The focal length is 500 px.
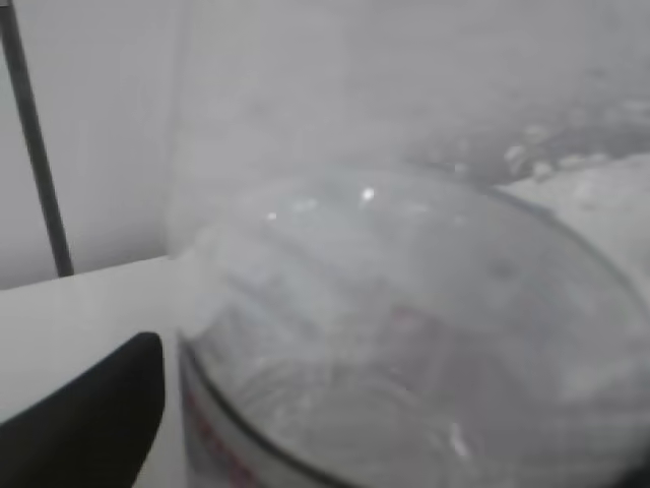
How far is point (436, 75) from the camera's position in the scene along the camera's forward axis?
1.094 ft

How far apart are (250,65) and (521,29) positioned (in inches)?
8.04

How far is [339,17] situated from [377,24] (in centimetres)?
2.7

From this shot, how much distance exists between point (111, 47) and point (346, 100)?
0.449 feet

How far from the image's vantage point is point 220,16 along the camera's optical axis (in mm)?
247

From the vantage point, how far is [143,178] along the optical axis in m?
0.262

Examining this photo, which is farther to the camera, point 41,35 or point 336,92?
point 336,92

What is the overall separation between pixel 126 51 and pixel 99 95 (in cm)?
2.4

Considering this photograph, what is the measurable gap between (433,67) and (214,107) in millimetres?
150

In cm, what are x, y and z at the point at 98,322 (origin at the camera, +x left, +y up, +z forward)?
(10.3, -4.3, 22.8)

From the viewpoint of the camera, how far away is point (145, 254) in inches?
11.14

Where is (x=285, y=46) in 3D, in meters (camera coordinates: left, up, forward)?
(0.021, 0.099, 0.273)

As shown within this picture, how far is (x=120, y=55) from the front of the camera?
227 mm

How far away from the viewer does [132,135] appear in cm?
24.8

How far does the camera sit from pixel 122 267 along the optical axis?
0.262 meters

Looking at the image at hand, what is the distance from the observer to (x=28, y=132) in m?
0.220

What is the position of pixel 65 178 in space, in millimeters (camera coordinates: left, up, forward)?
(124, 23, 241)

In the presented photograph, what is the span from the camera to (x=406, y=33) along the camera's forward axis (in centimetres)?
30.8

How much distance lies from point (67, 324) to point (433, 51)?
0.262m
